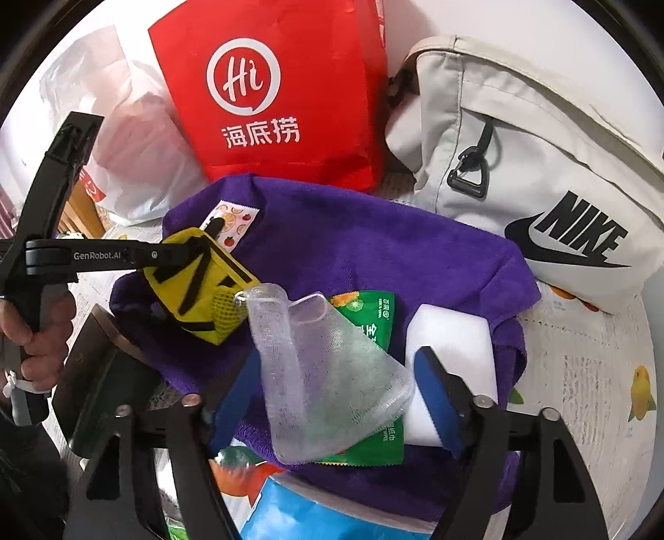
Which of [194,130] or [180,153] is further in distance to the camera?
[180,153]

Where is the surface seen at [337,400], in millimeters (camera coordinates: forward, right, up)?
(123, 0, -61)

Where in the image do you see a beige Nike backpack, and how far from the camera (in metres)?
(540, 166), 0.123 metres

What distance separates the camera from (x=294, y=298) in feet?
0.66

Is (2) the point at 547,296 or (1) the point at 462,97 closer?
(1) the point at 462,97

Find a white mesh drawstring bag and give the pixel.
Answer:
(324, 374)

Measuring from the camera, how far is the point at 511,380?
0.389 ft

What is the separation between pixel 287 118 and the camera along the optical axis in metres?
0.20

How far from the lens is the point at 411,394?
0.384 feet

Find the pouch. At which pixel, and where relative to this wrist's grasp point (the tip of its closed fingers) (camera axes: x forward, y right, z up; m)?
(199, 287), offset (0.050, -0.109, 0.033)

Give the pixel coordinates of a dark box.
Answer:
(100, 374)

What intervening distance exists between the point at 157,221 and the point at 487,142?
42.4cm

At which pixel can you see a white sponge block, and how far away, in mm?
[452, 353], 129 mm

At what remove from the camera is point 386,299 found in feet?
0.59

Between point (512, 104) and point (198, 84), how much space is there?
28.4cm

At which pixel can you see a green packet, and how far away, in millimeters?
(369,312), 173 millimeters

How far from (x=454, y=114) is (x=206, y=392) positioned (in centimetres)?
22.9

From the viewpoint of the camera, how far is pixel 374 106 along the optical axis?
19.0cm

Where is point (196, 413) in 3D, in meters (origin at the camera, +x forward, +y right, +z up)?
(0.066, -0.045, -0.042)

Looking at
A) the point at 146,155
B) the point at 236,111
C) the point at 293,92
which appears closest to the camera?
the point at 293,92

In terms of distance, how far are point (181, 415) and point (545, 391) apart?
0.23m

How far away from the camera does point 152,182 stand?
254mm

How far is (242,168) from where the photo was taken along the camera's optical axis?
26.4 centimetres
